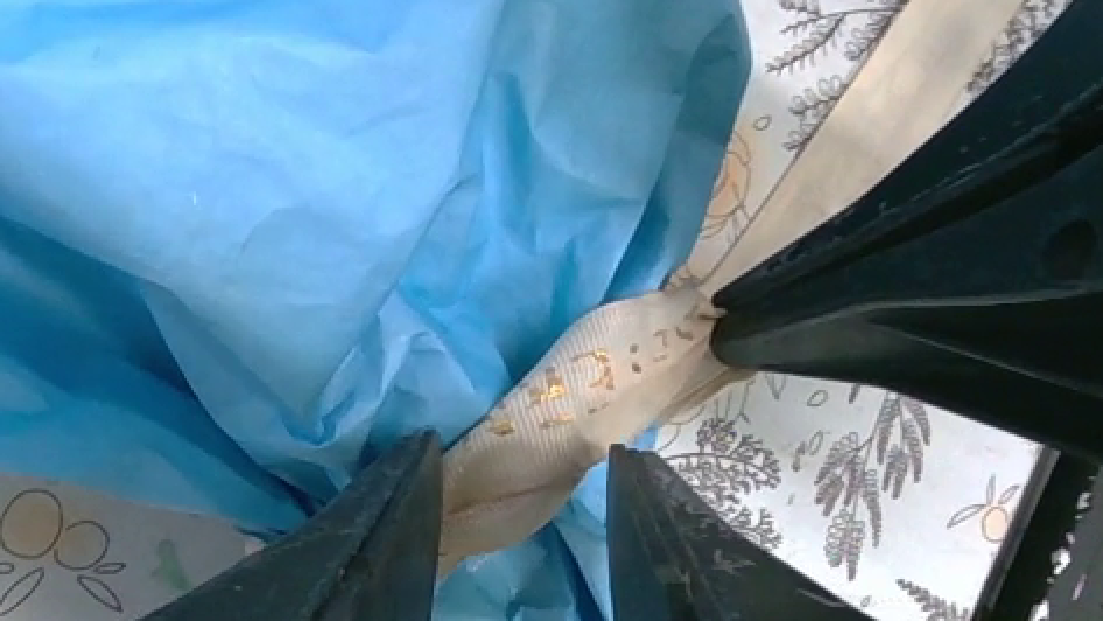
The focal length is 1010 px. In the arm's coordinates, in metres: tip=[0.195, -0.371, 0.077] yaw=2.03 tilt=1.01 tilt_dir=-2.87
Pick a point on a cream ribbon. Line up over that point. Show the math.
Cream ribbon: at (630, 370)
Going straight down, the gripper lands at: (521, 473)
Gap right in the image ~ 0.018 m
Gap up in the image ~ 0.016 m
Image right, in the arm's axes = (cos(yaw), sin(yaw)) = (cos(2.03), sin(2.03)) = (-0.443, 0.896)
Image up, in the arm's axes = (-sin(yaw), cos(yaw)) = (-0.896, -0.443)
Move = gap right * image right + gap up * image up = 0.018 * (-0.443, 0.896) + 0.016 * (-0.896, -0.443) = (-0.022, 0.009) m
Goal = tip + move = (0.195, -0.371) + (-0.022, 0.009) = (0.173, -0.362) m
Distance to move = sqrt((-0.022)**2 + 0.009**2) = 0.024 m
Lined up before moving (within 0.02 m)? 0.024 >= 0.02, so no
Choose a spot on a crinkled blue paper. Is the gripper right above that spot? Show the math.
Crinkled blue paper: at (136, 113)
Going straight down, the gripper lands at: (521, 473)
Gap right in the image ~ -0.053 m
Gap up in the image ~ 0.040 m
Image right, in the arm's axes = (cos(yaw), sin(yaw)) = (cos(2.03), sin(2.03)) = (-0.443, 0.896)
Image up, in the arm's axes = (-sin(yaw), cos(yaw)) = (-0.896, -0.443)
Move = gap right * image right + gap up * image up = -0.053 * (-0.443, 0.896) + 0.040 * (-0.896, -0.443) = (-0.012, -0.065) m
Goal = tip + move = (0.195, -0.371) + (-0.012, -0.065) = (0.183, -0.436) m
Distance to move = sqrt((-0.012)**2 + (-0.065)**2) = 0.066 m
Lined up (within 0.02 m)? 0.066 >= 0.02, so no
